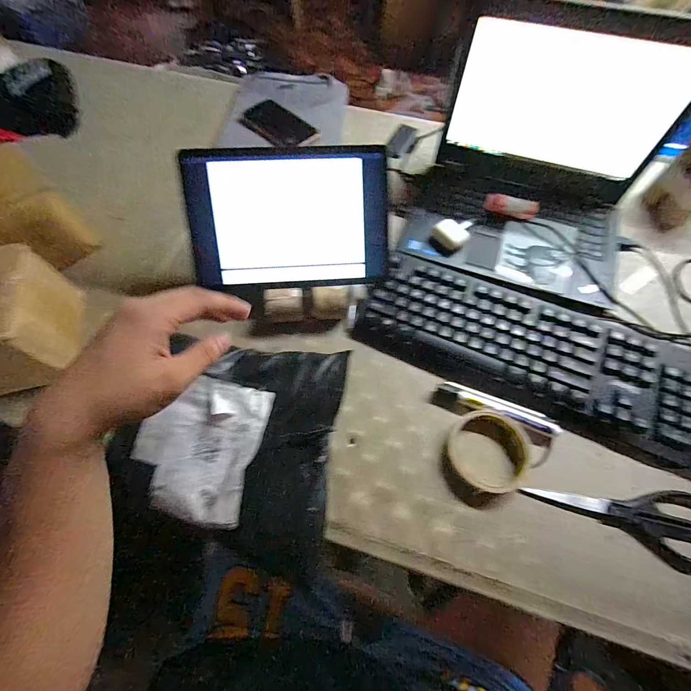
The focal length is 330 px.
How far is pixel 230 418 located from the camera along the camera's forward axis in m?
0.358

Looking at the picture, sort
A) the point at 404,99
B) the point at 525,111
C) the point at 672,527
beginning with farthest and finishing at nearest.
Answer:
the point at 404,99
the point at 525,111
the point at 672,527

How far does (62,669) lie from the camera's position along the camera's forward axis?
0.227 metres

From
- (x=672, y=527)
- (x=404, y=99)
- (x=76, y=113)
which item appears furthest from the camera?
(x=404, y=99)

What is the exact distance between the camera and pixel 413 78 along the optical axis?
224.5 cm

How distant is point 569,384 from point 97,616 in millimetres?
498

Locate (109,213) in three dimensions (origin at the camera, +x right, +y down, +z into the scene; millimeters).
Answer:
(-381, -214, 534)

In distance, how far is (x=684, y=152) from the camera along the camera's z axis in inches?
19.88

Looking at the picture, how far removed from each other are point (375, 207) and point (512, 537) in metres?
0.404

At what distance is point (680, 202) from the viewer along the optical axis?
0.521 meters

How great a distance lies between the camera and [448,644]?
0.461 meters

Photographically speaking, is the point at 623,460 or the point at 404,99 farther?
the point at 404,99

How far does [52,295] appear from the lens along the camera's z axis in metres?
0.376

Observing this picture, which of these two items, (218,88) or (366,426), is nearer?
(366,426)

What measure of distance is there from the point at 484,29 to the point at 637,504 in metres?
0.620

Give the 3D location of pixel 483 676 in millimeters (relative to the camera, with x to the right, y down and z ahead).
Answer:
(184, 440, 440)

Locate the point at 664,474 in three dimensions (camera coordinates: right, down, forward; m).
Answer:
(0.357, 0.144, 0.370)

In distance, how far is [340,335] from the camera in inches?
17.56

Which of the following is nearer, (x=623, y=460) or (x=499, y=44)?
(x=623, y=460)

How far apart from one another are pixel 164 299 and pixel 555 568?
0.436 m

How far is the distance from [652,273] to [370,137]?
514mm

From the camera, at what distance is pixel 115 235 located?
527 mm

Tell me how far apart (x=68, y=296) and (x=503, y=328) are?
0.538 m
